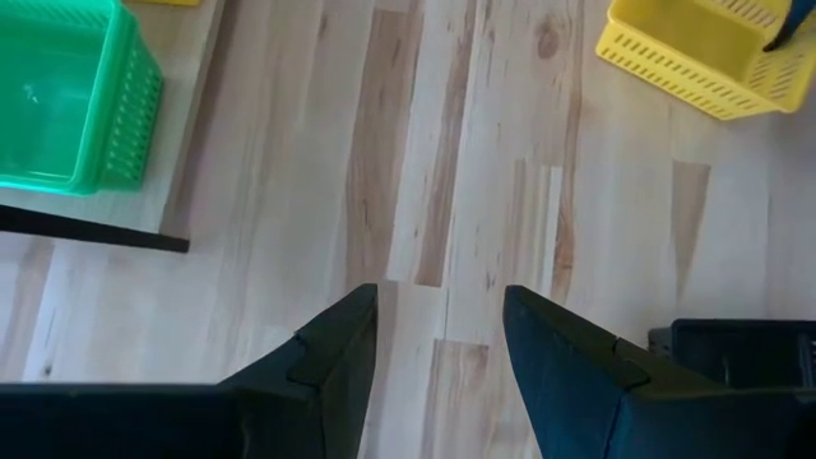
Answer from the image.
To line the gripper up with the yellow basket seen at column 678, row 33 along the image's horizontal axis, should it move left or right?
right
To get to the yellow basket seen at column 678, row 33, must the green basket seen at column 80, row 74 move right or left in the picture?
right
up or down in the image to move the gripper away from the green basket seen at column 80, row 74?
down
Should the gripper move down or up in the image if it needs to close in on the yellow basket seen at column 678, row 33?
up
